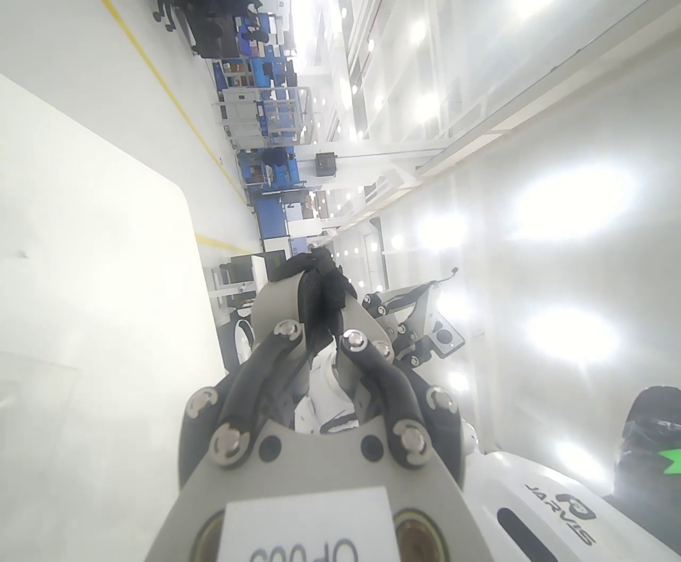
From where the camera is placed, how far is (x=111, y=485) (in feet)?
0.84

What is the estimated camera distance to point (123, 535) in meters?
0.26

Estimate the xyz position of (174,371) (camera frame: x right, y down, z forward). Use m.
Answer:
(-0.258, 0.155, 0.401)

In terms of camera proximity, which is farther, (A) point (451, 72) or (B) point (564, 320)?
(A) point (451, 72)

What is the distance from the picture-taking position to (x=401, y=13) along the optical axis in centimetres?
438.2

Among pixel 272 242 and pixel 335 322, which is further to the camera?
pixel 272 242

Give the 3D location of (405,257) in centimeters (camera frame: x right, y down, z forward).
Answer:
(187.2, -51.5, 570.1)

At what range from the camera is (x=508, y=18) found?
2717 millimetres

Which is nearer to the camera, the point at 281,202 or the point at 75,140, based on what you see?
the point at 75,140

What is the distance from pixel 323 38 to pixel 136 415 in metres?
8.30

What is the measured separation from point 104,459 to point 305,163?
5.94m

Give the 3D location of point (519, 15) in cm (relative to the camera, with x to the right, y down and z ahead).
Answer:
(209.7, -288.1, 258.9)

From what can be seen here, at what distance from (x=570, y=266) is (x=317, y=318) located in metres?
3.40

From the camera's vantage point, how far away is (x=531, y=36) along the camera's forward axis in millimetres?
2519

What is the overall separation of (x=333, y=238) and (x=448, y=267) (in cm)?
422.9

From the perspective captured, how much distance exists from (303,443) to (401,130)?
6.41 metres

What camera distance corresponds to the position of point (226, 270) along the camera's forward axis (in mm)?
3068

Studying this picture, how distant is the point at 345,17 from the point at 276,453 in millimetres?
8189

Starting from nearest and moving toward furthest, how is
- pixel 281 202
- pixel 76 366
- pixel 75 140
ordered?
pixel 76 366
pixel 75 140
pixel 281 202

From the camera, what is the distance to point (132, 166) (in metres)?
0.40

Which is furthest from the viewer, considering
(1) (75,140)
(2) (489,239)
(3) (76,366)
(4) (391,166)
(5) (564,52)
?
(4) (391,166)

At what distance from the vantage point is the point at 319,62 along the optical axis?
6.00 metres

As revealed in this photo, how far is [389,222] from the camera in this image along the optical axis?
6223 mm
